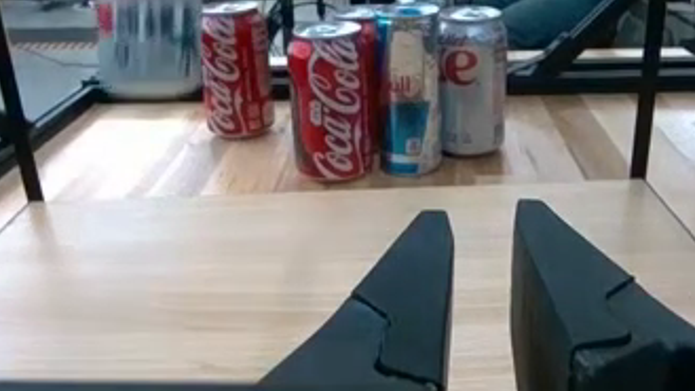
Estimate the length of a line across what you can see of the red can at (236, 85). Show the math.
Actual span ≈ 12.8 cm
Edges: (230, 2), (241, 137)
Span in pixels = √((241 − 230)² + (137 − 2)²) = 135 px
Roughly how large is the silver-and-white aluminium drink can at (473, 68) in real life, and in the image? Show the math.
Actual span ≈ 12.8 cm
Edges: (473, 7), (473, 155)
Span in pixels = 155 − 7 = 148 px
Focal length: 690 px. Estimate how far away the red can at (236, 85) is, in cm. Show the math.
Depth = focal length × actual span / span in pixels = 690 × 12.8 / 135 = 65.4 cm
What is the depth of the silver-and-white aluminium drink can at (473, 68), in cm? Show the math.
Depth = focal length × actual span / span in pixels = 690 × 12.8 / 148 = 59.7 cm
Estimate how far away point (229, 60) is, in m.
0.631
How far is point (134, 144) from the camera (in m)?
0.664
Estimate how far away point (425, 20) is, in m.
0.540
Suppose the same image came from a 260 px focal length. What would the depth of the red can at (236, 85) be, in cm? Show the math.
Depth = focal length × actual span / span in pixels = 260 × 12.8 / 135 = 24.7 cm
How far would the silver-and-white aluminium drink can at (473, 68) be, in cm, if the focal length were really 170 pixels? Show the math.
Depth = focal length × actual span / span in pixels = 170 × 12.8 / 148 = 14.7 cm
